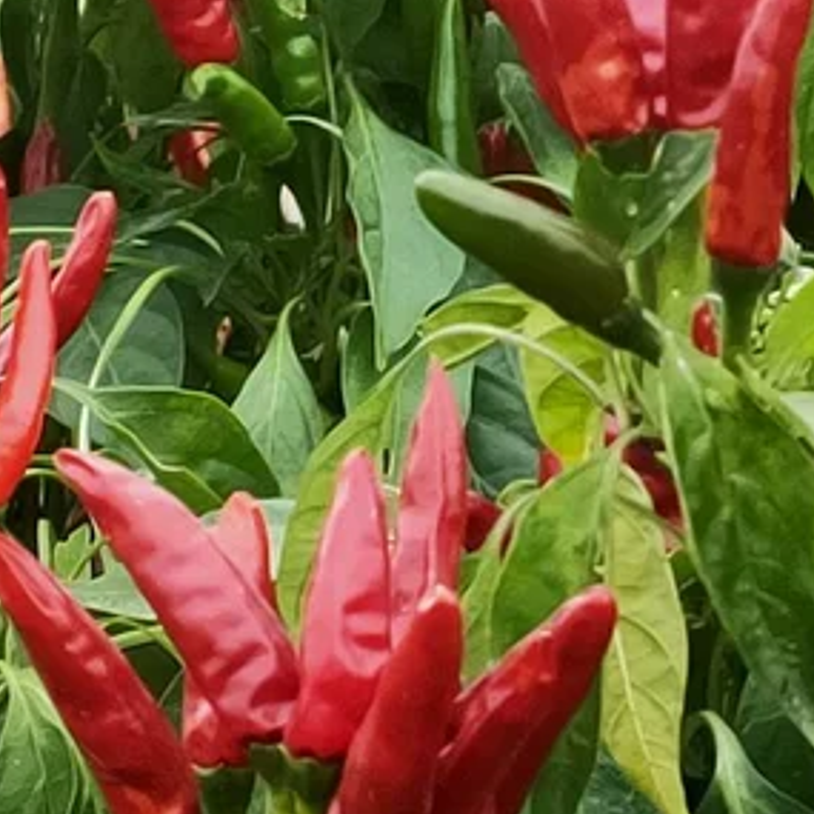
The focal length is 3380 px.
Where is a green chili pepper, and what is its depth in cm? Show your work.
Location: (541, 258)
Opposite edges: (421, 175), (661, 341)
Size in pixels = sqrt((661 - 421)^2 + (341 - 175)^2) = 292 px
Real size: about 4.7 cm
Depth = focal length * real size / size in pixels = 3380 * 4.7 / 292 = 54.4 cm
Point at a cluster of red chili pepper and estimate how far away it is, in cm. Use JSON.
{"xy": [664, 9], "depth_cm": 61.2}
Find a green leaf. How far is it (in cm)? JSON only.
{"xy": [758, 532], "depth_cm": 55.0}
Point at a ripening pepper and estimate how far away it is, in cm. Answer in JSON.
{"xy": [761, 121], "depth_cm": 57.8}
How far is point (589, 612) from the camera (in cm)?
57.2
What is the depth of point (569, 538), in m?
0.591
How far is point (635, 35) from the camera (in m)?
0.602
